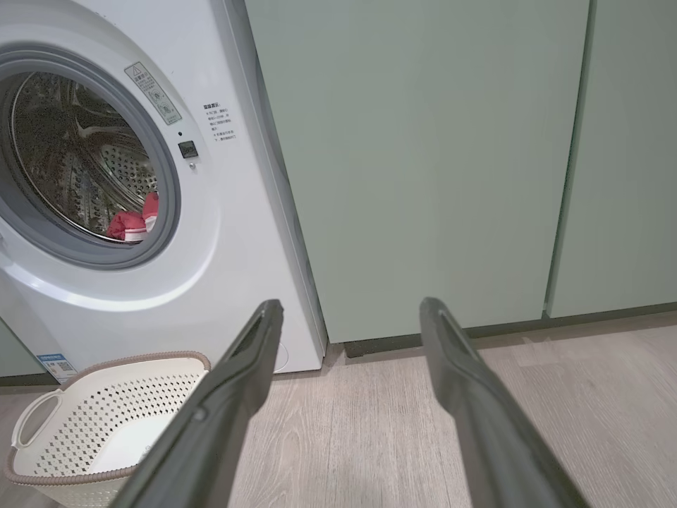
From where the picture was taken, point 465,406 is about seven centimetres away.
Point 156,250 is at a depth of sixty-two centimetres.
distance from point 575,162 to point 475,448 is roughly fifty-nine centimetres
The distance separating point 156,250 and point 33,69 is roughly thirty centimetres.
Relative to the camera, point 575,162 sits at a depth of fifty-one centimetres.
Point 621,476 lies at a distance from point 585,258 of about thirty-five centimetres.
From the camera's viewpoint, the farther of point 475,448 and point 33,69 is point 33,69.
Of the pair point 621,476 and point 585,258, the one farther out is point 585,258.
